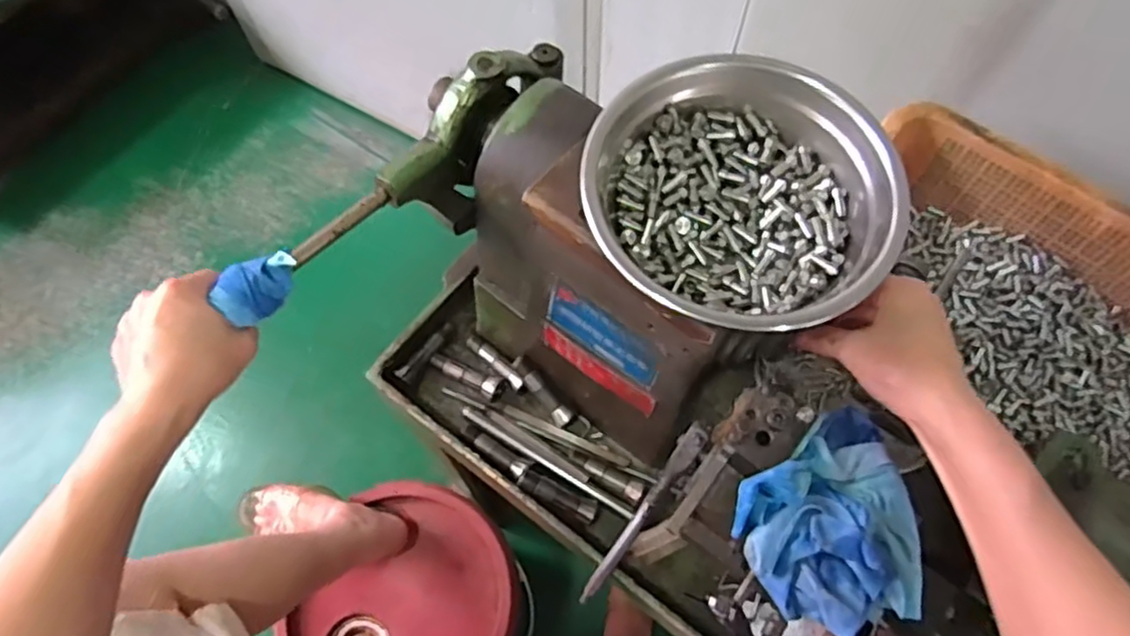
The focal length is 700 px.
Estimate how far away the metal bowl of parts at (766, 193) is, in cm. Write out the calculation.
Opposite edges: (580, 193), (909, 193)
Actual size ≈ 18.9 cm
Apparent size = 909 − 580 = 329 px
Depth = focal length × actual size / apparent size = 700 × 18.9 / 329 = 40.2 cm
